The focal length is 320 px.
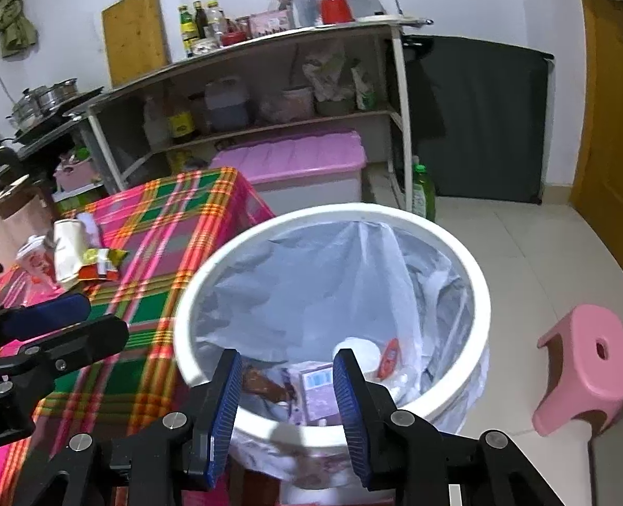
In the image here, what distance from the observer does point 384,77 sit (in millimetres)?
1098

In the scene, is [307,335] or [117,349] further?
[307,335]

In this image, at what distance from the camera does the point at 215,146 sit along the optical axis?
1274 mm

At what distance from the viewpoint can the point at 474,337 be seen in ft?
0.585

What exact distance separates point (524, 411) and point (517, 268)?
50.0 cm

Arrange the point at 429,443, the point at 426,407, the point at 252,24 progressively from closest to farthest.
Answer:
the point at 429,443
the point at 426,407
the point at 252,24

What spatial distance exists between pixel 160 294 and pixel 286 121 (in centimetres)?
98.7

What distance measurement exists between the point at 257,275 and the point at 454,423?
23.0 cm

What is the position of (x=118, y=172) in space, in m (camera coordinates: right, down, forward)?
(-0.688, -0.306, 0.985)

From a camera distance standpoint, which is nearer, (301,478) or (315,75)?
(301,478)

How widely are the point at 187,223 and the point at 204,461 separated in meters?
0.344

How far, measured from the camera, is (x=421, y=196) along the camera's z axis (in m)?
1.022

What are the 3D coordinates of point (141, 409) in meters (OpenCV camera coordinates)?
(-0.115, 0.106, 0.178)

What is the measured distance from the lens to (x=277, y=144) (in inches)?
43.54

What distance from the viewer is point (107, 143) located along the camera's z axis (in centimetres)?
93.8

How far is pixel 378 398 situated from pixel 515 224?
1.266 meters

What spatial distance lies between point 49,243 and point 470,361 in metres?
0.440

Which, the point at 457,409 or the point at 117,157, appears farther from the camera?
the point at 117,157

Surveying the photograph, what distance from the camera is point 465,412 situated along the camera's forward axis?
0.208 m

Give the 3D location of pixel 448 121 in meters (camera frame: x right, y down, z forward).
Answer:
(0.529, -0.506, 1.078)

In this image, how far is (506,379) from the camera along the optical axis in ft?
2.054

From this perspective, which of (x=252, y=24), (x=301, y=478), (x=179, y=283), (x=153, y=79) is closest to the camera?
(x=301, y=478)

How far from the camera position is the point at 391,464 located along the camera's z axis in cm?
6.3
